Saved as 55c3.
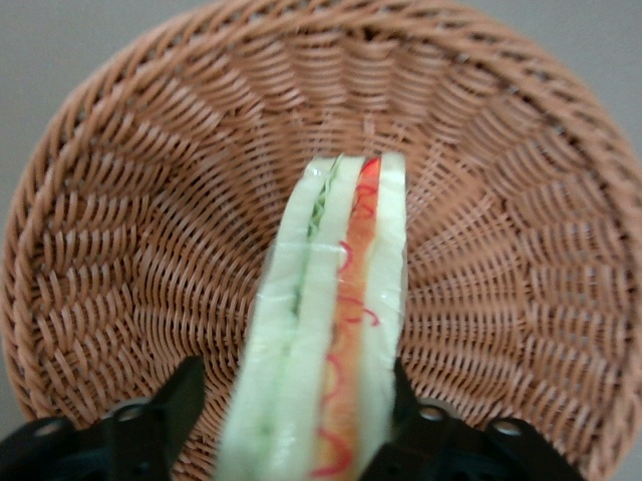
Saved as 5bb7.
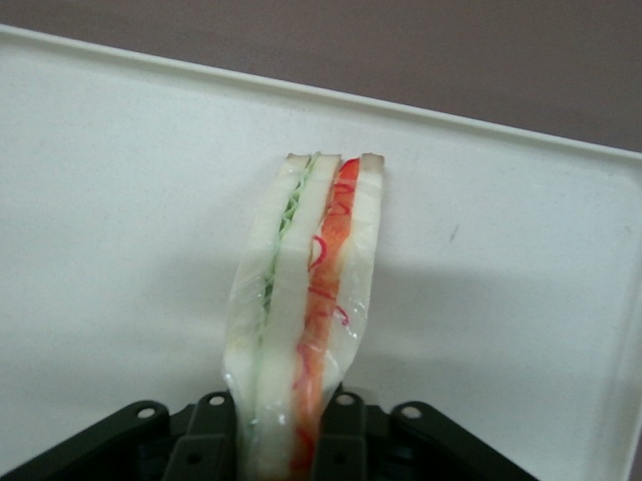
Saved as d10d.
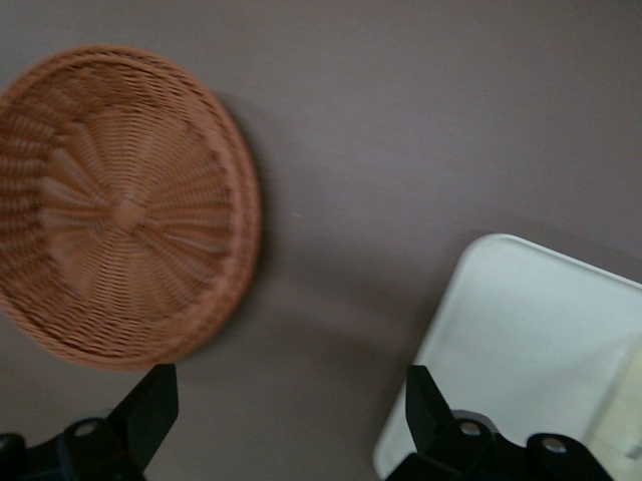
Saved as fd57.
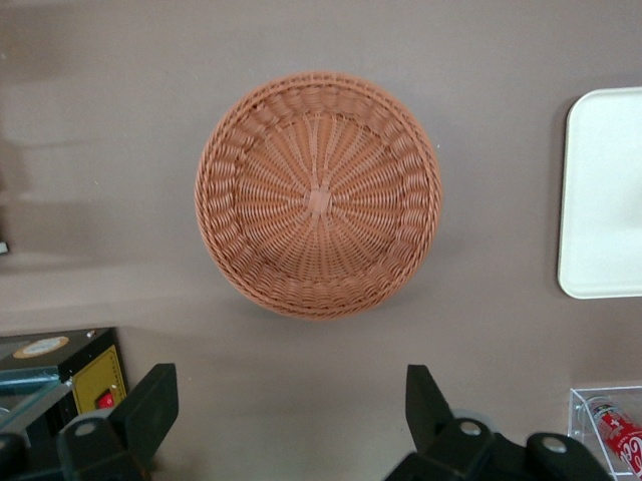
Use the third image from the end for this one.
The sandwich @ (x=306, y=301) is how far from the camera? Roughly 13.0 cm.
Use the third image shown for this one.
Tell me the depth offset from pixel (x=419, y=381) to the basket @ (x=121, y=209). Around 26.4 cm, I think.
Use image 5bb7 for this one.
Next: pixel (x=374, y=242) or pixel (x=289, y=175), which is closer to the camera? It looks like pixel (x=374, y=242) is nearer.
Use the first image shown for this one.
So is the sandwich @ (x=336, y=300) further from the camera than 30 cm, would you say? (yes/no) No.
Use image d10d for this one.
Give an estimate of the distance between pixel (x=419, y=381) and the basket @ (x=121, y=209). I get 36.5 cm.
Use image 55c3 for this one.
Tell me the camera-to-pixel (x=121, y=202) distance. Looks like 19.3 cm.
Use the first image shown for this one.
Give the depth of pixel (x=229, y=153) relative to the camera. Pixel (x=229, y=153) sits about 20.0 cm away.
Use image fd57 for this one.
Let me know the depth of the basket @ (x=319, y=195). It's roughly 50.7 cm from the lens.
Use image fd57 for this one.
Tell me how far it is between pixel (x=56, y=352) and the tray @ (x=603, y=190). Just about 72.3 cm.
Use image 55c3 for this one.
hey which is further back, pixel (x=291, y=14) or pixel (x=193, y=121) Probably pixel (x=193, y=121).
